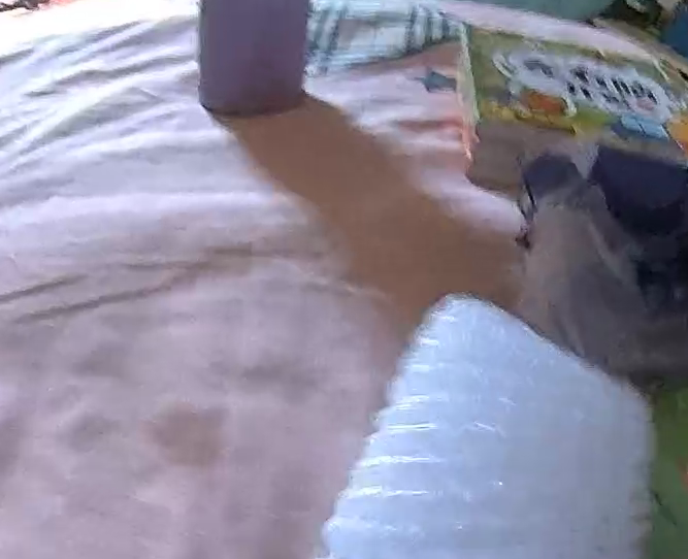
What distance is there between point (398, 555) and point (181, 37), in cm? No need to be exact. Write numbers in words. Answer: fifty centimetres
please estimate depth for point (482, 152)
(in cm) No need to be exact. Write numbers in words. Answer: thirty centimetres
Camera-to-point (398, 555) range, in cm? No need to be exact. Write numbers in words. Answer: nine centimetres
Estimate the distance from the camera to point (283, 329). (in cm) No need to be exact. Write numbers in words. Answer: twenty-two centimetres
What's the distance to point (457, 233) from the camera position, in cm? No need to be exact. Write numbers in words. Answer: twenty-seven centimetres
For my depth test, please say which of point (181, 37) and point (72, 99) is the farther object. Answer: point (181, 37)
